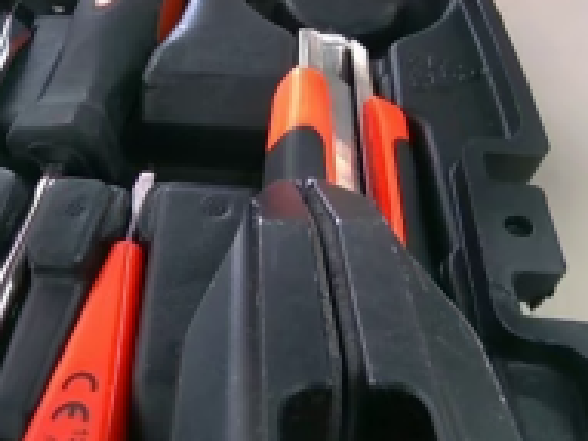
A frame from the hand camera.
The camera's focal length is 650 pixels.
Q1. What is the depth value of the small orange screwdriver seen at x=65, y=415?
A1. about 0.093 metres

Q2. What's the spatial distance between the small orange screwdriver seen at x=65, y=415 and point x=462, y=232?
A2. about 0.072 metres

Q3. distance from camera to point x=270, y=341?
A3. about 0.059 metres

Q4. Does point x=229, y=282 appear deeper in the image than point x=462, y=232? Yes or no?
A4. no

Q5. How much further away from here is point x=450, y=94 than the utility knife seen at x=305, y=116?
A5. about 0.022 metres

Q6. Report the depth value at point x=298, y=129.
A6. about 0.118 metres

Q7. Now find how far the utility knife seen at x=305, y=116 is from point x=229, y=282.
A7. about 0.057 metres

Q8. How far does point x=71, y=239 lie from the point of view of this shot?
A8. about 0.114 metres

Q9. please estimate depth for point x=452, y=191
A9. about 0.124 metres

